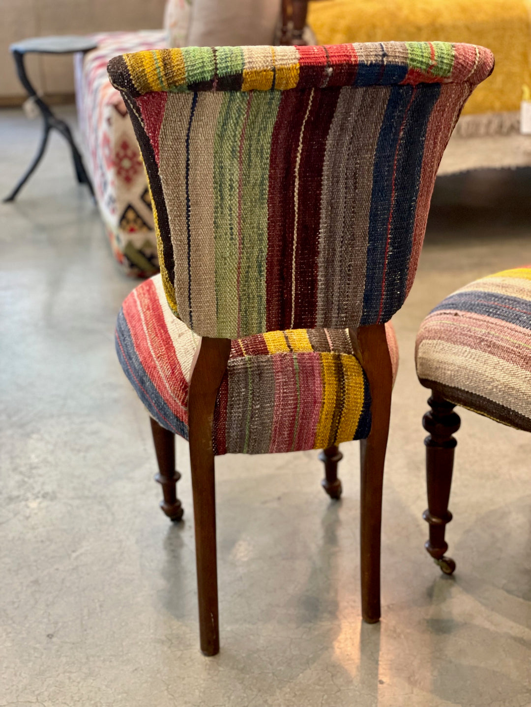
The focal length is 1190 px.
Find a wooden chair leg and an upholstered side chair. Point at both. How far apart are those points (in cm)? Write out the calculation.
Wooden chair leg: pixel (205, 480), depth ≈ 184.8 cm
Upholstered side chair: pixel (282, 255), depth ≈ 167.6 cm
Offset across the image ≈ 35.8 cm
Depth offset = 184.8 - 167.6 = 17.2 cm
Total distance = sqrt(offset across the image^2 + depth offset^2) = sqrt(35.8^2 + 17.2^2) = 39.7 cm
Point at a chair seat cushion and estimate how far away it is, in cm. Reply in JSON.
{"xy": [252, 383], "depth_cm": 179.6}
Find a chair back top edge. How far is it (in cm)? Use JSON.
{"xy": [300, 67], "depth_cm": 151.7}
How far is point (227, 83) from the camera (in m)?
1.52
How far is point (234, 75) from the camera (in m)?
1.51
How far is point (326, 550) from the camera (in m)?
2.20
